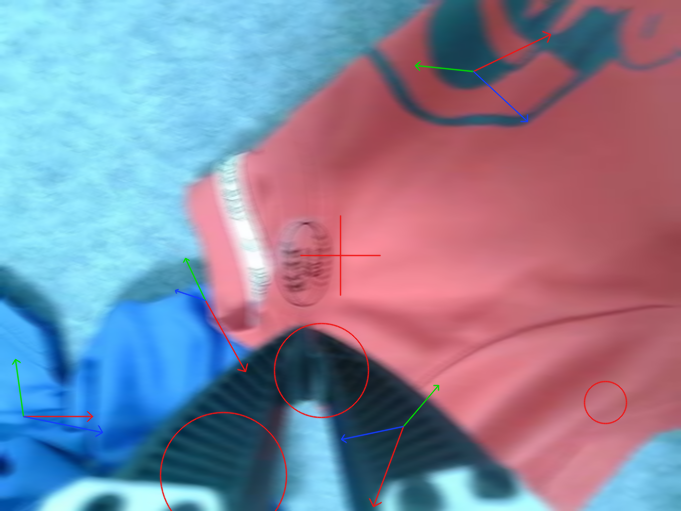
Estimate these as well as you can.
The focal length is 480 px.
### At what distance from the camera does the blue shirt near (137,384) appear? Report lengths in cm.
22.0 cm

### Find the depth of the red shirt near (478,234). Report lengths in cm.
18.6 cm

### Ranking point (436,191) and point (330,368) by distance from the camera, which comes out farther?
point (436,191)

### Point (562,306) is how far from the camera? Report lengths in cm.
18.8 cm

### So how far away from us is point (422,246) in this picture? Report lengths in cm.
18.8 cm

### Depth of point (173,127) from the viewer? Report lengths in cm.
20.0 cm

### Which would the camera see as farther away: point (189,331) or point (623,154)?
point (189,331)

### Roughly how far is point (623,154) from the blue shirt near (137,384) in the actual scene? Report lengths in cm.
22.1 cm

